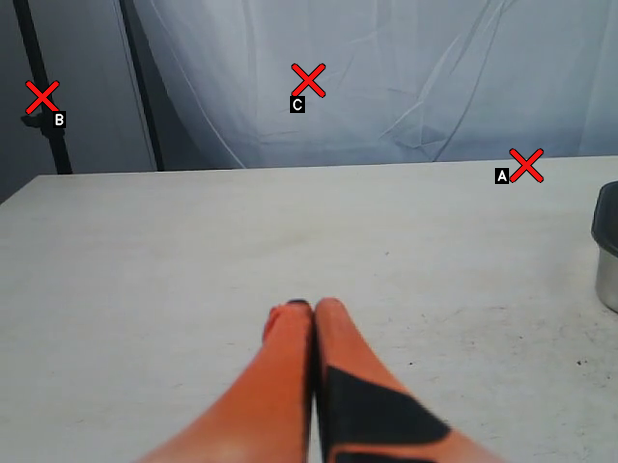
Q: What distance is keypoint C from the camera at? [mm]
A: about 688 mm
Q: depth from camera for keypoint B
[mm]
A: about 696 mm
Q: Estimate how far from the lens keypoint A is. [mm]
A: about 654 mm
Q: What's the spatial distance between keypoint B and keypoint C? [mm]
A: about 386 mm
